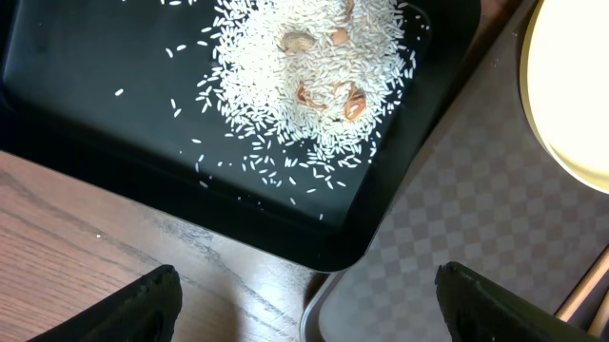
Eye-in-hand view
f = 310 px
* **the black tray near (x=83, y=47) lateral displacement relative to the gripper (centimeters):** left by 14.3
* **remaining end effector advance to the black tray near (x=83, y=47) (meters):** 0.140
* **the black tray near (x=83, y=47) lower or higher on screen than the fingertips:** higher
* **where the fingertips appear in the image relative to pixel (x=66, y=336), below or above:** above
